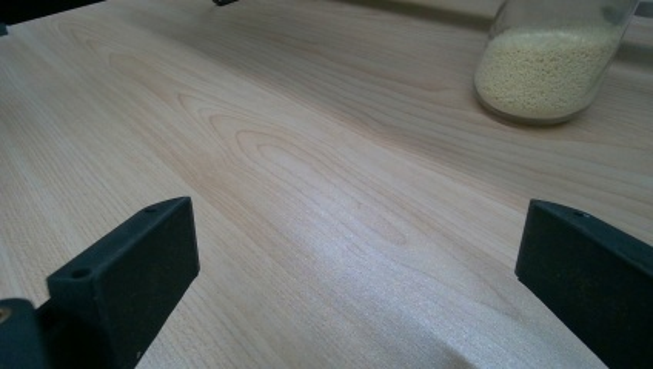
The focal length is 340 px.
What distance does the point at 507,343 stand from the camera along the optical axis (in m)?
0.163

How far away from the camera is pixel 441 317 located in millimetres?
173

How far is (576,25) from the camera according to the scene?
0.725 feet

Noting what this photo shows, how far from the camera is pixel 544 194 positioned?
0.233 metres
